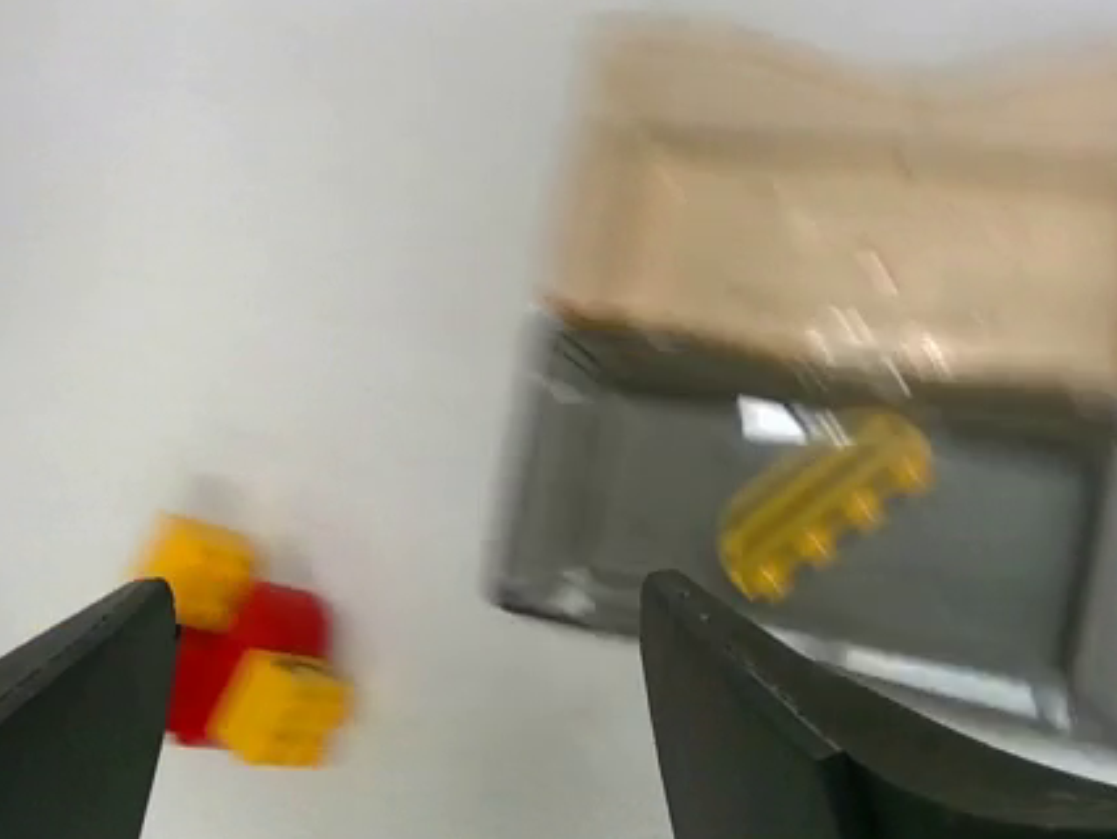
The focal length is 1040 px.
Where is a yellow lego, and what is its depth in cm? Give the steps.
Location: (284, 703)
Opposite edges: (255, 762), (310, 658)
Size in the image = sqrt((310 - 255)^2 + (762 - 658)^2) = 118 px
True size: about 3.7 cm
Distance from the camera = focal length * true size / size in the image = 1040 * 3.7 / 118 = 32.6 cm
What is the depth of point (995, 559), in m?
0.30
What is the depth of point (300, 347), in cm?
38.1
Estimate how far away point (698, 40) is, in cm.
33.7
